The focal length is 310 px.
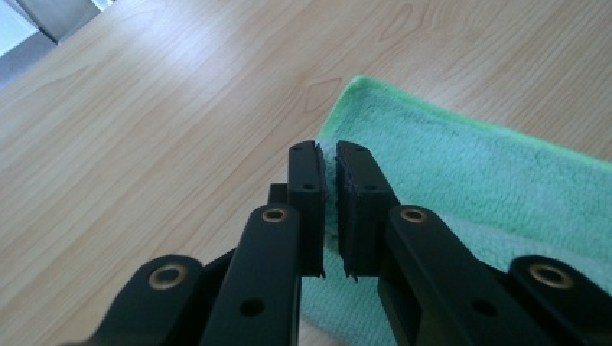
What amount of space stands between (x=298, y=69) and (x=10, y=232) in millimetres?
204

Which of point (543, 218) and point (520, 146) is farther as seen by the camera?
point (520, 146)

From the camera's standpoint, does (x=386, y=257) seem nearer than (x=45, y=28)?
Yes

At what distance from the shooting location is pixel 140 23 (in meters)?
0.249

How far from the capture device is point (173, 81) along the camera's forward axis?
217 mm

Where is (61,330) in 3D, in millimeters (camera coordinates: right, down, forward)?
(-127, 82, 161)

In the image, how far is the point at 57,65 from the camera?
0.811 ft

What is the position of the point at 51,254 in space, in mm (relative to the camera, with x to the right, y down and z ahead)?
(-148, 47, 180)

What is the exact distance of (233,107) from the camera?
19.9 centimetres

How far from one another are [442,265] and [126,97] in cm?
23.2

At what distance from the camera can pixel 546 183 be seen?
138mm

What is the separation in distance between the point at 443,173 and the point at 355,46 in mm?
100

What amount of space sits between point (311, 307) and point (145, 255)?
9.9 centimetres

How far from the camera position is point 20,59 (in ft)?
5.369

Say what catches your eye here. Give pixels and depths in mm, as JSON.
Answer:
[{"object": "cloth", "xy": [461, 173], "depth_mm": 152}]

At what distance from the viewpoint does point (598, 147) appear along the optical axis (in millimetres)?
150

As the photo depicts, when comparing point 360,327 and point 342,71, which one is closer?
point 360,327

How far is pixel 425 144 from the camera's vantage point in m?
0.164
